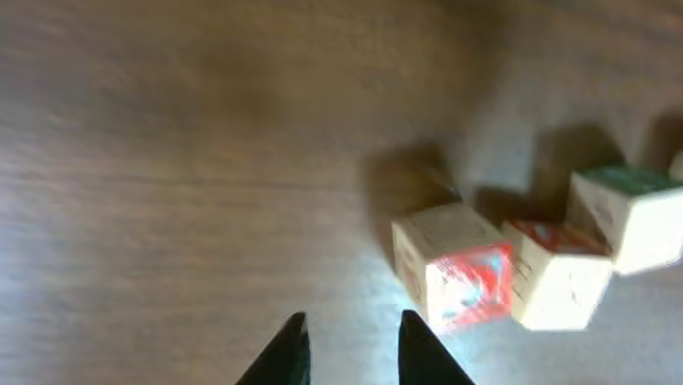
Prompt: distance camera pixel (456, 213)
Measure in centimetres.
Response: Approx. 14.2 cm.

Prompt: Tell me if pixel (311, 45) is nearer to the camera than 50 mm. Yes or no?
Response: No.

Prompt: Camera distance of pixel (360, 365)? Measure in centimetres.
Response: Approx. 17.1 cm.

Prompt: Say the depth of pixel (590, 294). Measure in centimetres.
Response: Approx. 14.3 cm.

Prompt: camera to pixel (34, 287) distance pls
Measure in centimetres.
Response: Approx. 12.7 cm.

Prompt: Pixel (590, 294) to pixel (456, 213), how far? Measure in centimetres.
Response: Approx. 6.0 cm.

